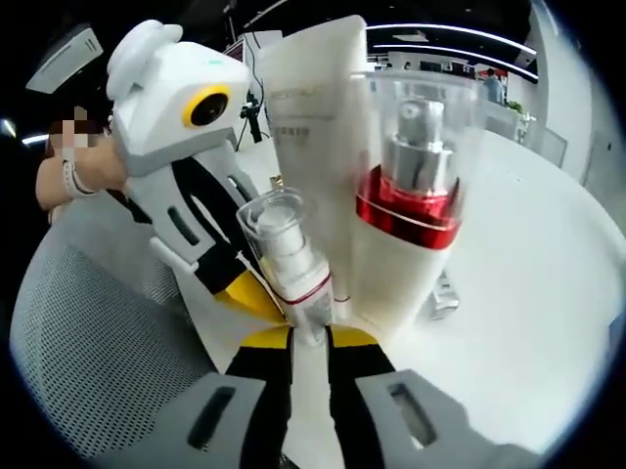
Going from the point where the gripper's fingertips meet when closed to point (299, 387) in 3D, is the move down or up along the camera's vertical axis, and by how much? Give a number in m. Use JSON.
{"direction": "down", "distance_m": 0.058}

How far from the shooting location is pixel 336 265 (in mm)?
110

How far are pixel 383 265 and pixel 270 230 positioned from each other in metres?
0.044

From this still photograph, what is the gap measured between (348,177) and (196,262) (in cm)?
8.7

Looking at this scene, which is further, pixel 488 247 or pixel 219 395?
pixel 488 247

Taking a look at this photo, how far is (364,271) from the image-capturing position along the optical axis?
0.276ft

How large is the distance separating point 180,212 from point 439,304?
185 millimetres

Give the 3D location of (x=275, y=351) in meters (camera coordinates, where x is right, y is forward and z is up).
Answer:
(-0.015, 0.077, -0.050)

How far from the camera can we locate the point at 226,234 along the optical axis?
0.141m

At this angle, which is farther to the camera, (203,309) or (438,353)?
(203,309)

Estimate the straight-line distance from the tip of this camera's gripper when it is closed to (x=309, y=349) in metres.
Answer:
0.041

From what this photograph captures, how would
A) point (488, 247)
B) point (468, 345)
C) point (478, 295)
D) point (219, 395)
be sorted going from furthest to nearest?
1. point (488, 247)
2. point (478, 295)
3. point (468, 345)
4. point (219, 395)

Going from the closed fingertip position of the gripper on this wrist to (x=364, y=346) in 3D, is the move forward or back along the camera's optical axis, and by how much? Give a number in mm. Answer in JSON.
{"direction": "back", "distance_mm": 44}

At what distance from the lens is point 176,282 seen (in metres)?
0.221

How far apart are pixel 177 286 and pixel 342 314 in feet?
0.671

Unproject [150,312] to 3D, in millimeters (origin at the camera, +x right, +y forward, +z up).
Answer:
(-201, 185, -98)

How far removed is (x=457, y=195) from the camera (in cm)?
5.1

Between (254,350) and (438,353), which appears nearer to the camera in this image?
(254,350)

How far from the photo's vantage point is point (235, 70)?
71 millimetres

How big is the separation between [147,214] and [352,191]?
10.4 cm

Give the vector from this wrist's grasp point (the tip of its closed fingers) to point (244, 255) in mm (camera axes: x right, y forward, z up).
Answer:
(-60, 15, 40)

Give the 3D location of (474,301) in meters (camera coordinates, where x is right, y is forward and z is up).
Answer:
(0.153, 0.140, -0.063)

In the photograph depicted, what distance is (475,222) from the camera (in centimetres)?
21.3

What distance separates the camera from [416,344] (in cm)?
13.0

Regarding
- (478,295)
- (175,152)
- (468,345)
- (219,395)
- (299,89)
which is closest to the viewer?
(219,395)

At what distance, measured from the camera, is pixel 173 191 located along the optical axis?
0.316 feet

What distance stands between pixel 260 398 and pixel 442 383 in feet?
0.455
